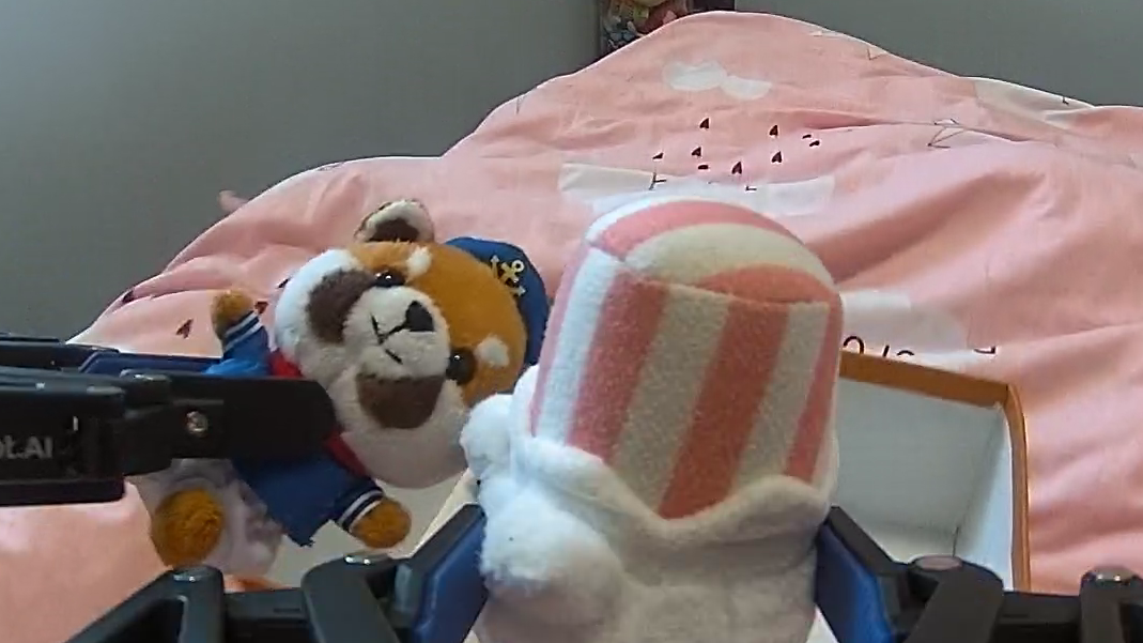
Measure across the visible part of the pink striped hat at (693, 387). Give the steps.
Actual size ≈ 4.8 cm
Endpoints: (653, 511), (752, 212)
Size in the image = sqrt((752 - 653)^2 + (511 - 212)^2) = 315 px
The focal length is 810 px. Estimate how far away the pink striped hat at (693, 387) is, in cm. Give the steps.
Depth = focal length * actual size / size in the image = 810 * 4.8 / 315 = 12.3 cm
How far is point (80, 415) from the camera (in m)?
0.12
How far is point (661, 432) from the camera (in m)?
0.12
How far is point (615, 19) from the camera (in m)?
2.12
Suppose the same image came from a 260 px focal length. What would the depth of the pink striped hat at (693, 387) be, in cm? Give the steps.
Depth = focal length * actual size / size in the image = 260 * 4.8 / 315 = 4.0 cm
